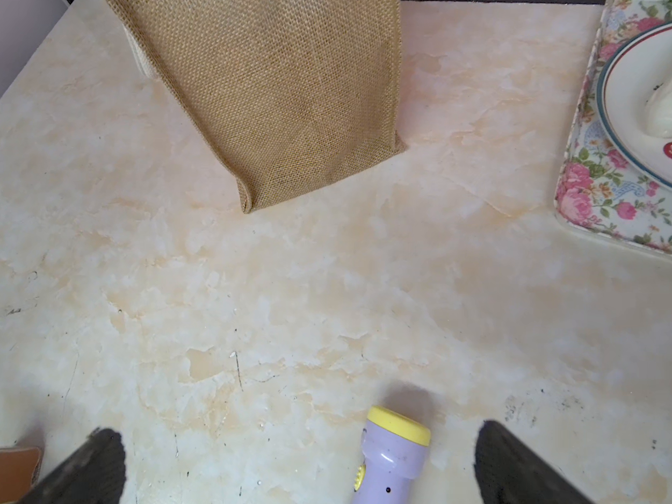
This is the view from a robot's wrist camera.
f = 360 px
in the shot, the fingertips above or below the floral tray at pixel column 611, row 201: below
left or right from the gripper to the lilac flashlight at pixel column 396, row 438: right
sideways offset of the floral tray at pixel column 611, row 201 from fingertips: 27 cm right
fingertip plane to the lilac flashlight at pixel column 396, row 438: 11 cm
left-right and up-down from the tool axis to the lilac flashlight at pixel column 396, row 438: 7 cm right / 14 cm down
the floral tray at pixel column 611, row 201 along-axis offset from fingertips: 24 cm
